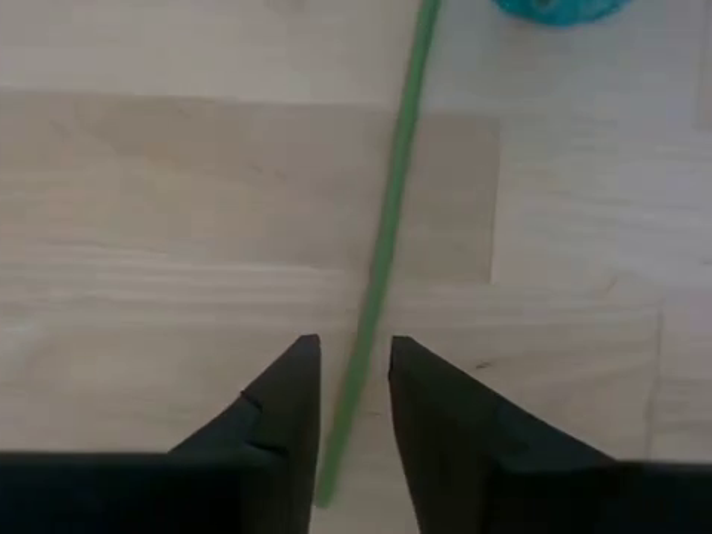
<question>What is the current distance between the fingertips and the thin green stem near [392, 193], in mm? Just the number.</question>
<answer>51</answer>
